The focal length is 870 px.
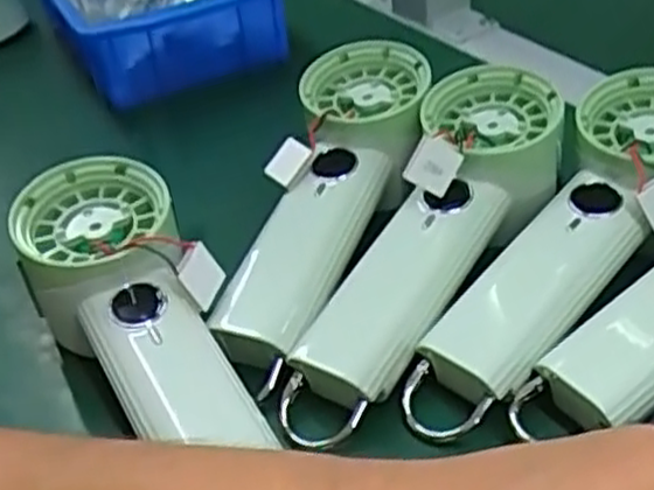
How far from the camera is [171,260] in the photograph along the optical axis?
0.339 meters

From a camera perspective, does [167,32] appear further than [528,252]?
Yes

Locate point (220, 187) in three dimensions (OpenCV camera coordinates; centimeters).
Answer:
(-8.1, -4.4, 66.6)

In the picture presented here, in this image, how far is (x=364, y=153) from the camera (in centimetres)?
39.9

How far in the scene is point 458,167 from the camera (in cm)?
36.5

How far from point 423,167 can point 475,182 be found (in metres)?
0.027

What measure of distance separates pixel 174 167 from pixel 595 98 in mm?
348

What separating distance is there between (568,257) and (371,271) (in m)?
0.079

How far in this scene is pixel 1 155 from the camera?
1.980ft

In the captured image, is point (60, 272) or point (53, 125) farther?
point (53, 125)

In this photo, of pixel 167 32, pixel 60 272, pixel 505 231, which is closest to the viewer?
pixel 60 272

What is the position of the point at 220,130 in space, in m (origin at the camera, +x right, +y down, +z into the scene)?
(-0.072, -0.077, 0.589)

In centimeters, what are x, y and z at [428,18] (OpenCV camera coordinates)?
(6.6, -14.9, 56.7)

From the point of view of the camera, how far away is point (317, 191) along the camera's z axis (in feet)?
1.265

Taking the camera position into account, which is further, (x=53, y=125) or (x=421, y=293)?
(x=53, y=125)

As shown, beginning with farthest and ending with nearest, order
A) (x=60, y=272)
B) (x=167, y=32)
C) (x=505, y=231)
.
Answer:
1. (x=167, y=32)
2. (x=505, y=231)
3. (x=60, y=272)

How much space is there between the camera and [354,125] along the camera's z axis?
394 millimetres

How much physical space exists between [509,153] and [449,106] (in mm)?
40

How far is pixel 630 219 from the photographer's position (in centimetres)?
35.1

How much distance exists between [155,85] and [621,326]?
36.9 centimetres

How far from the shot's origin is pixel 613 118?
0.386 m

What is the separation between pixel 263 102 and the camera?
56.5 cm

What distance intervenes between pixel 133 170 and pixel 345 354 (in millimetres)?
122
